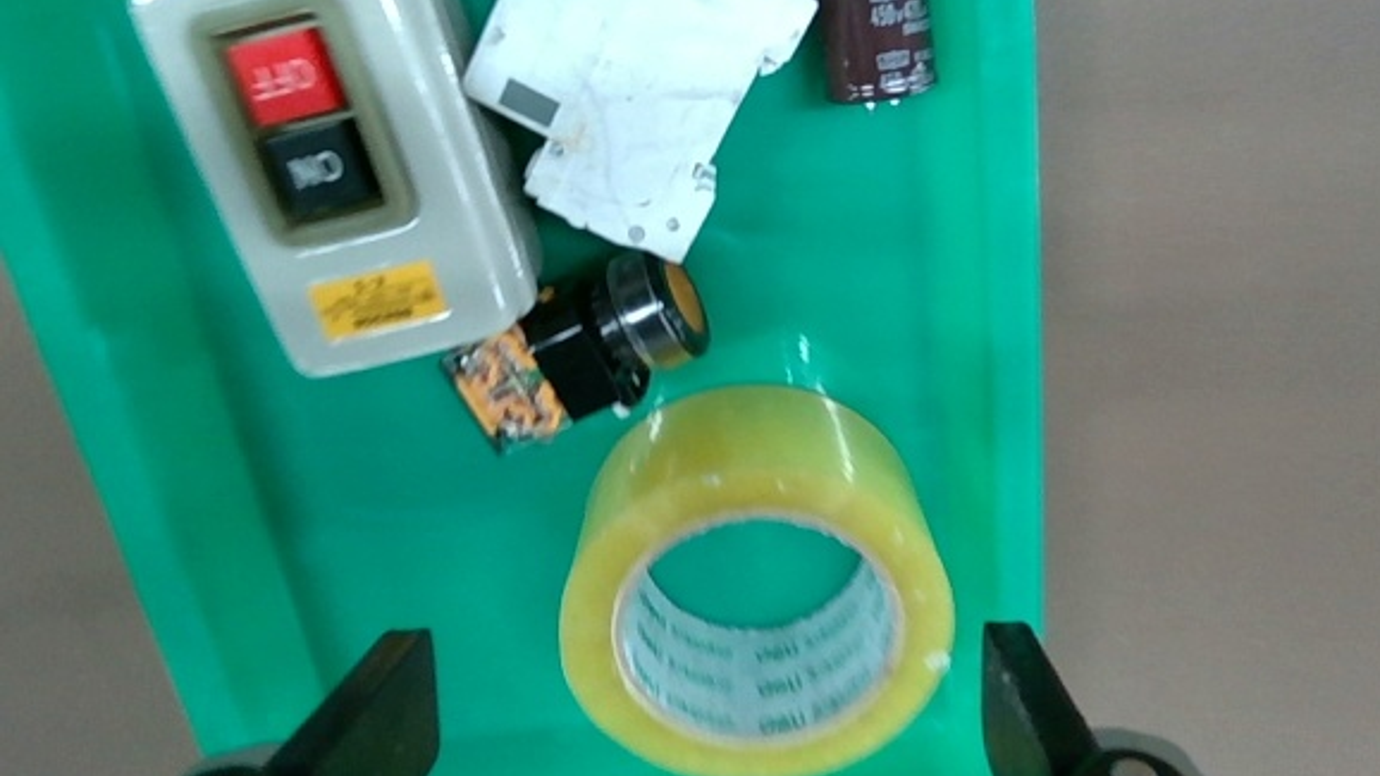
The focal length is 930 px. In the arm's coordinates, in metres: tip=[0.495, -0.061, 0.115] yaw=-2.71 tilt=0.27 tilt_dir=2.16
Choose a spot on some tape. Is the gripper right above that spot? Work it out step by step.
Tape: pixel (789, 700)
Where the gripper would land: (719, 356)
Offset right in the image: about 0.018 m
Offset up in the image: about -0.103 m
Image right, in the arm's axes = (cos(yaw), sin(yaw)) = (cos(-2.71), sin(-2.71)) = (-0.908, -0.418)
Image up, in the arm's axes = (-sin(yaw), cos(yaw)) = (0.418, -0.908)
Move = offset right * image right + offset up * image up = 0.018 * (-0.908, -0.418) + (-0.103) * (0.418, -0.908) = (-0.059, 0.086) m
New position = tip + move = (0.495, -0.061) + (-0.059, 0.086) = (0.436, 0.025) m
Length of the move = sqrt((-0.059)^2 + 0.086^2) = 0.104 m
Lined up (within 0.02 m)? 0.104 >= 0.02, so no
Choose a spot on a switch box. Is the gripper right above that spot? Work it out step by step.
Switch box: pixel (304, 56)
Where the gripper would land: (719, 356)
Offset right in the image: about -0.085 m
Offset up in the image: about 0.097 m
Image right, in the arm's axes = (cos(yaw), sin(yaw)) = (cos(-2.71), sin(-2.71)) = (-0.908, -0.418)
Image up, in the arm's axes = (-sin(yaw), cos(yaw)) = (0.418, -0.908)
Move = offset right * image right + offset up * image up = -0.085 * (-0.908, -0.418) + 0.097 * (0.418, -0.908) = (0.118, -0.053) m
New position = tip + move = (0.495, -0.061) + (0.118, -0.053) = (0.613, -0.114) m
Length of the move = sqrt(0.118^2 + (-0.053)^2) = 0.129 m
Lined up (within 0.02 m)? 0.129 >= 0.02, so no
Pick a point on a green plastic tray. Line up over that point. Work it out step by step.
Green plastic tray: pixel (299, 516)
Where the gripper would land: (719, 356)
Offset right in the image: about -0.135 m
Offset up in the image: about -0.049 m
Image right, in the arm's axes = (cos(yaw), sin(yaw)) = (cos(-2.71), sin(-2.71)) = (-0.908, -0.418)
Image up, in the arm's axes = (-sin(yaw), cos(yaw)) = (0.418, -0.908)
Move = offset right * image right + offset up * image up = -0.135 * (-0.908, -0.418) + (-0.049) * (0.418, -0.908) = (0.102, 0.101) m
New position = tip + move = (0.495, -0.061) + (0.102, 0.101) = (0.597, 0.040) m
Length of the move = sqrt(0.102^2 + 0.101^2) = 0.144 m
Lined up before the move (within 0.02 m)? 0.144 >= 0.02, so no
